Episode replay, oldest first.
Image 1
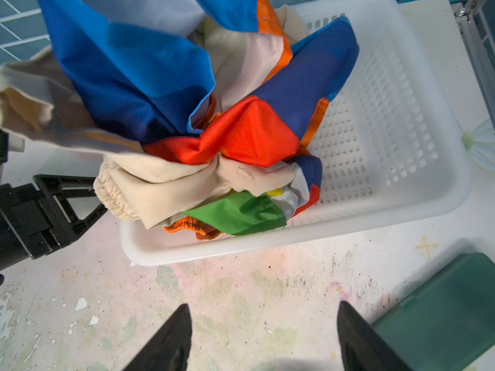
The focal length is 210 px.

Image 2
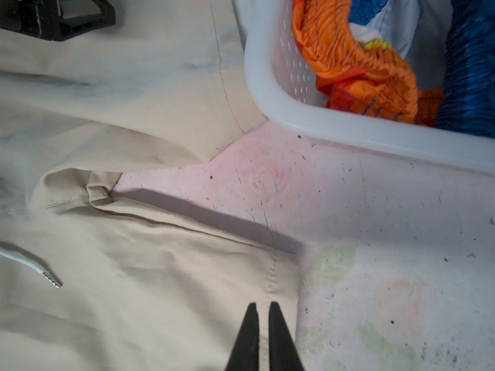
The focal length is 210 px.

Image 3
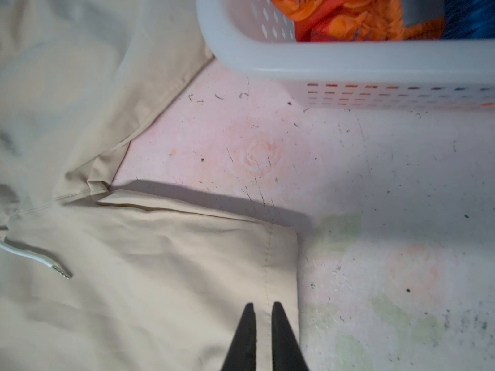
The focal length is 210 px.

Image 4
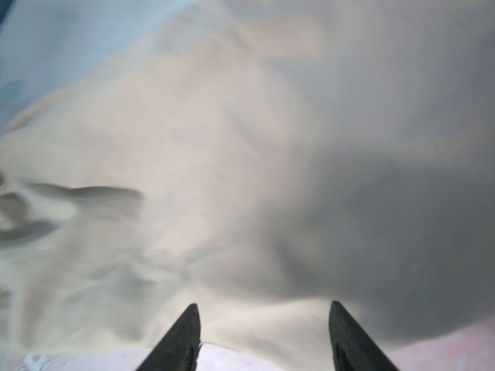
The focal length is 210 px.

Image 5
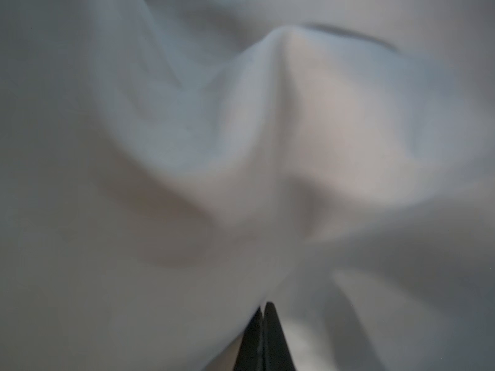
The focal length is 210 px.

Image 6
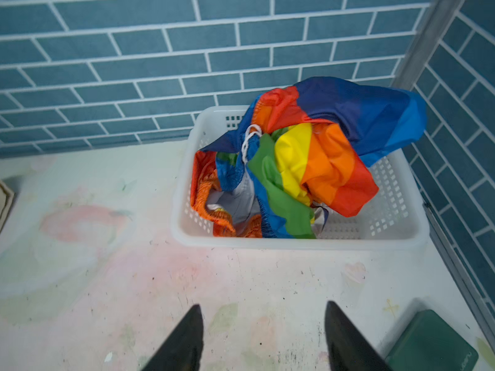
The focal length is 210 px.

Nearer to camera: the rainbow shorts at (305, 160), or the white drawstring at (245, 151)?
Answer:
The rainbow shorts
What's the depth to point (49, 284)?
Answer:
0.373 m
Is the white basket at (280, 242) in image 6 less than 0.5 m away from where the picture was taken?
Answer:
Yes
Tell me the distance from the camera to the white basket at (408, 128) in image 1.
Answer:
0.225 m
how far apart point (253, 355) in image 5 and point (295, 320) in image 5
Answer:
0.055 m
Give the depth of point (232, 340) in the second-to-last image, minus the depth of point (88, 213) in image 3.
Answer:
-0.096 m
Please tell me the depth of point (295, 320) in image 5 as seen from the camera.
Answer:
0.109 m
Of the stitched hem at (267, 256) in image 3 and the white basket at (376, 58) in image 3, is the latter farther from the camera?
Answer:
No
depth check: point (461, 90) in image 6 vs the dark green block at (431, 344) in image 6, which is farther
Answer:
Point (461, 90) in image 6
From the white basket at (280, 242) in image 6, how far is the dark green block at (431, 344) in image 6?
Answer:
0.245 m
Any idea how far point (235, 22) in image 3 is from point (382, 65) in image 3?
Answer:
0.066 m
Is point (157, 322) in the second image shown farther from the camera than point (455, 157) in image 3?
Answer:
Yes
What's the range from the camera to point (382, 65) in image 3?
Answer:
0.074 m
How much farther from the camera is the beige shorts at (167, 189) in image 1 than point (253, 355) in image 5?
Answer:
0.110 m
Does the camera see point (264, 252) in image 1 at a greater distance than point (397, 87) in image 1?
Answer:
Yes
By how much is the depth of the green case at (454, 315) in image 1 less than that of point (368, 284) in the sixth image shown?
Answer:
0.110 m
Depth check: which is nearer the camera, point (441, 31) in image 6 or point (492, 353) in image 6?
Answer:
Point (492, 353) in image 6
